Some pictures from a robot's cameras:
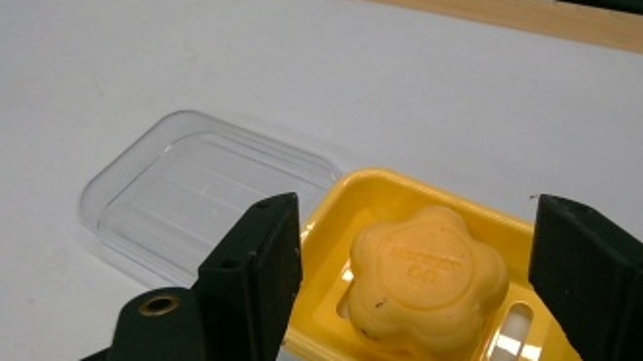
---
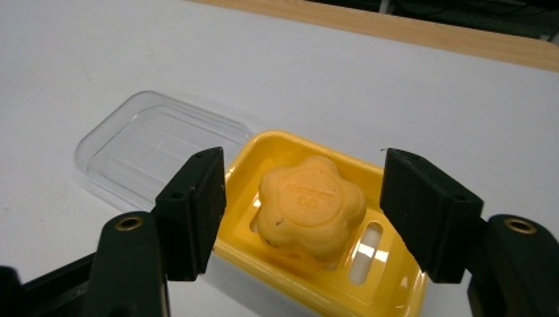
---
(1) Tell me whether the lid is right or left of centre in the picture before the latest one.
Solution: Left
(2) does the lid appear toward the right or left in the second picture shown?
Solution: Left
